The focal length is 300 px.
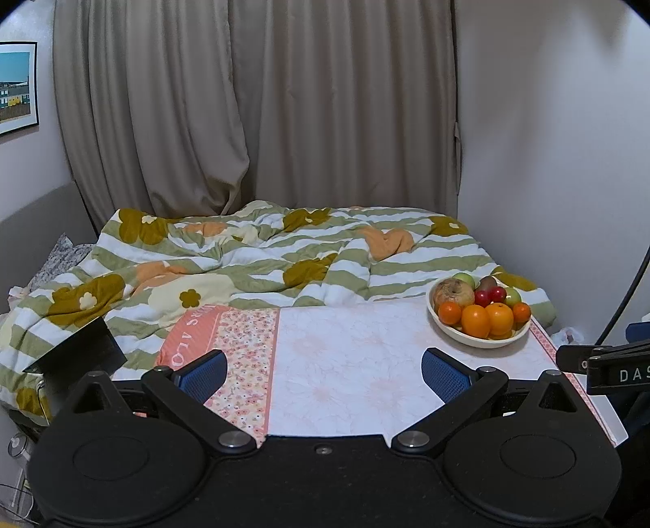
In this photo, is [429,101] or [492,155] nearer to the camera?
[492,155]

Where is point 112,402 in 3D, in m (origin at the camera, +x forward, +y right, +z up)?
(0.067, -0.062, -0.035)

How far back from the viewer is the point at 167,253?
1.048 m

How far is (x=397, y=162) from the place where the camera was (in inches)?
59.96

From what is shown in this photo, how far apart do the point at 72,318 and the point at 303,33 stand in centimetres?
154.7

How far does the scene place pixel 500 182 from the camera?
43.16 inches

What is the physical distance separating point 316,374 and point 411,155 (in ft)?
4.771

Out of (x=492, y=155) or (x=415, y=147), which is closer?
(x=492, y=155)

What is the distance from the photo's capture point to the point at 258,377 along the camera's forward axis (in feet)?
1.378

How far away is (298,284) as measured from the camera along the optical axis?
94.8 cm

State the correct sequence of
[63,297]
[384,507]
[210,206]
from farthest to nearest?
[210,206] > [63,297] > [384,507]

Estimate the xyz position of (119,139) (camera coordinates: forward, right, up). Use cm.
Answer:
(118.3, -107.3, 74.8)

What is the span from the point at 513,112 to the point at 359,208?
88.5 cm

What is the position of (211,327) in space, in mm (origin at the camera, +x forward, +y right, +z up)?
(509, -202, -78)

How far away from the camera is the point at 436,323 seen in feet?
1.643

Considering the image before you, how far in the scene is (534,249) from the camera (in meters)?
0.946

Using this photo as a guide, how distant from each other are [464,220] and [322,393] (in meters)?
1.377

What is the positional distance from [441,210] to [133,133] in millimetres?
1749

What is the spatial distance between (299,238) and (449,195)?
88.7 centimetres

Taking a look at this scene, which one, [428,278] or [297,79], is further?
[297,79]

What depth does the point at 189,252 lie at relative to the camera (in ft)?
3.536

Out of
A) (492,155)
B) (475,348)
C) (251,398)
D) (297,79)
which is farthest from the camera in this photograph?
(297,79)

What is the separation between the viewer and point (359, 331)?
1.625 ft
